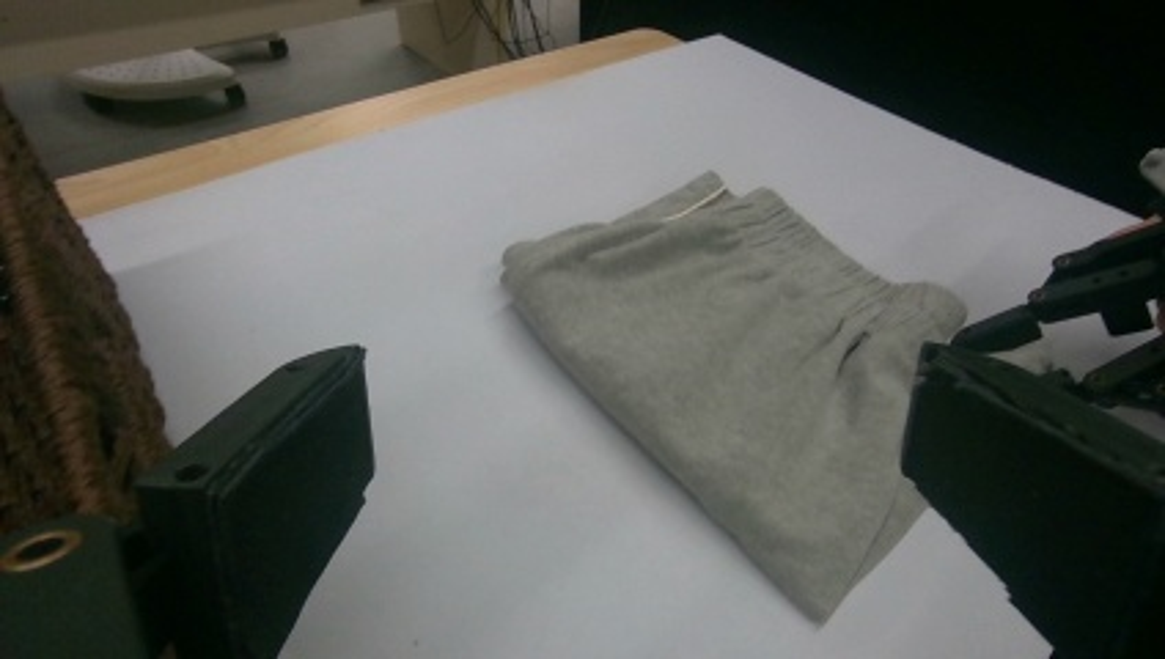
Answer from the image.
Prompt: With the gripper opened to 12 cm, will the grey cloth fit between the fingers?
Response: Nope.

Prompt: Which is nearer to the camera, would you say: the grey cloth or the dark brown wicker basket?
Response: The dark brown wicker basket.

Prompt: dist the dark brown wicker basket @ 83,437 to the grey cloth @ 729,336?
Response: 26.7 cm.

